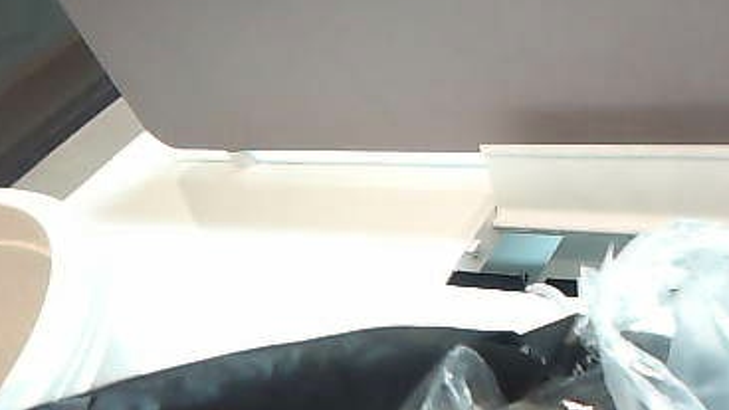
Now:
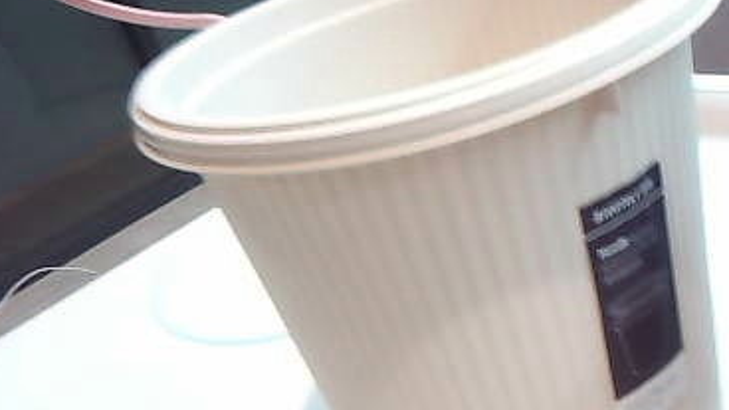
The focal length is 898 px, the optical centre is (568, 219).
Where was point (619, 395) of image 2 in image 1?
out of view
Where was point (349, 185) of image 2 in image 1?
out of view
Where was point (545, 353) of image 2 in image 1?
out of view
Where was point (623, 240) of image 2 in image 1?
out of view
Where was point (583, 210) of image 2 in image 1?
out of view
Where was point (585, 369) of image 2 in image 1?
out of view
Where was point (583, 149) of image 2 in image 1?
out of view
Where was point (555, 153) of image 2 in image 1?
out of view
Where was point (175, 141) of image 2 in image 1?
out of view
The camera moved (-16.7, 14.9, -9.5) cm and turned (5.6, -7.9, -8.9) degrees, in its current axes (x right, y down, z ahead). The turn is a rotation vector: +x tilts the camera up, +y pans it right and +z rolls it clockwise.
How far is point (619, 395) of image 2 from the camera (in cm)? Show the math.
Match in image 1: out of view, so can't triangulate
Estimated depth ≈ 38.0 cm
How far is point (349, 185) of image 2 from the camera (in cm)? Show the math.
Match in image 1: out of view, so can't triangulate
Estimated depth ≈ 29.9 cm
